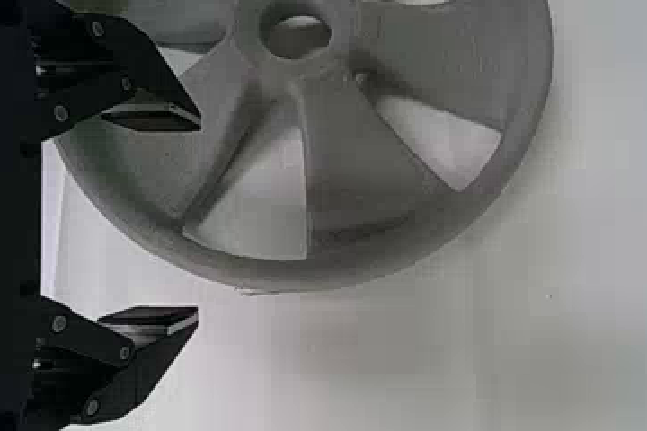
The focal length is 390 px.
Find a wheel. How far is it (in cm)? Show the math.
Position in the image: (360, 198)
Edge pixels: (56, 146), (527, 146)
Apparent size = 527 - 56 = 471 px
Actual size ~ 25.0 cm
Distance from the camera = focal length * actual size / apparent size = 390 * 25.0 / 471 = 20.7 cm
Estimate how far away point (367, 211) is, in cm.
22.2
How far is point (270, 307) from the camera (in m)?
0.235
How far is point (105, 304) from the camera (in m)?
0.238
